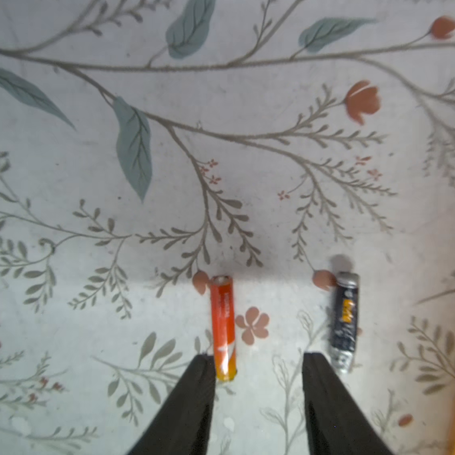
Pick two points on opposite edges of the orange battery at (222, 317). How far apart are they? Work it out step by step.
Real span ≈ 4.7 cm
Edges: (220, 275), (226, 381)
Span in pixels = √((226 − 220)² + (381 − 275)²) = 106 px
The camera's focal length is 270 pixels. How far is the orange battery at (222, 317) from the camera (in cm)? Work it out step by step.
Depth = focal length × real span / span in pixels = 270 × 4.7 / 106 = 12.0 cm
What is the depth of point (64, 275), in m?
0.125
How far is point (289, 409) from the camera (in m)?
0.133
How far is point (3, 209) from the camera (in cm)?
12.1
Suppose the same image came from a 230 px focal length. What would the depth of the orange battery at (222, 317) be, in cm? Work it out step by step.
Depth = focal length × real span / span in pixels = 230 × 4.7 / 106 = 10.2 cm
